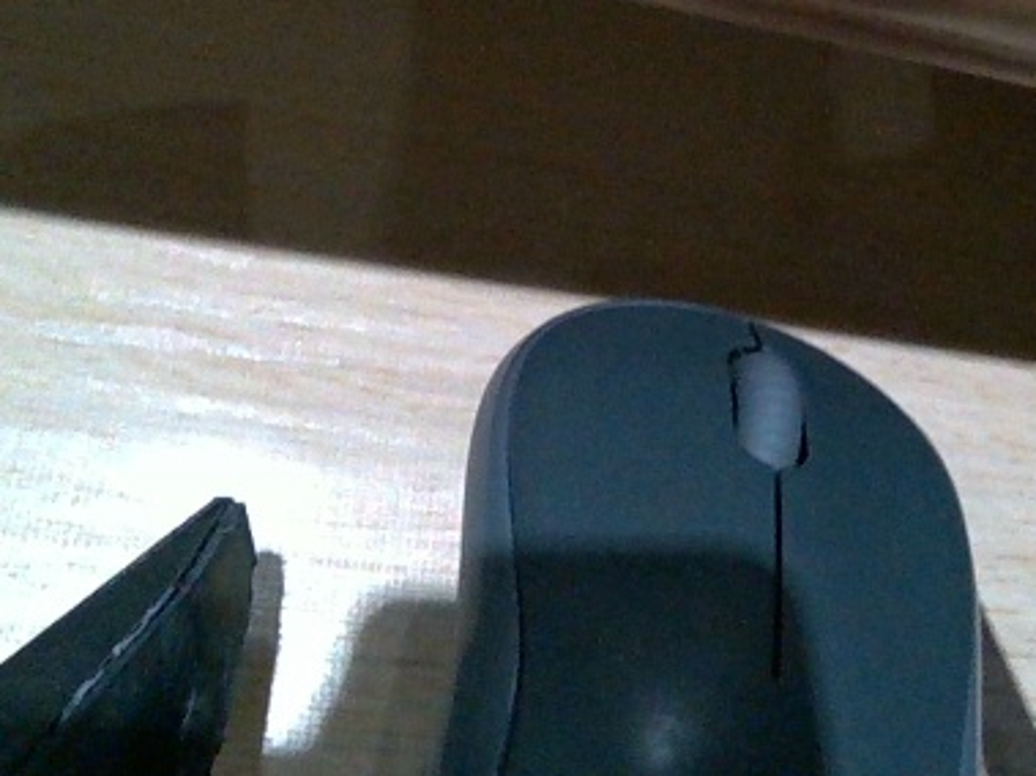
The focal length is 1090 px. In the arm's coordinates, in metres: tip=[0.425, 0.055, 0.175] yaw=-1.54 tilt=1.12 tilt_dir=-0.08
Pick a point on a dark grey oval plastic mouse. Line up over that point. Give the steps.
Dark grey oval plastic mouse: at (712, 679)
Spot straight below the gripper: (681, 542)
Error right in the image ≈ 0.003 m
Error up in the image ≈ -0.013 m
Image right, in the arm's axes = (cos(yaw), sin(yaw)) = (cos(-1.54), sin(-1.54)) = (0.031, -1.000)
Image up, in the arm's axes = (-sin(yaw), cos(yaw)) = (1.000, 0.031)
Move = error right × image right + error up × image up = 0.003 × (0.031, -1.000) + (-0.013) × (1.000, 0.031) = (-0.013, -0.003) m
Goal = tip + move = (0.425, 0.055) + (-0.013, -0.003) = (0.412, 0.052) m
Length of the move = √((-0.013)² + (-0.003)²) = 0.013 m
Already lined up (within 0.02 m)? 0.013 < 0.02, so yes
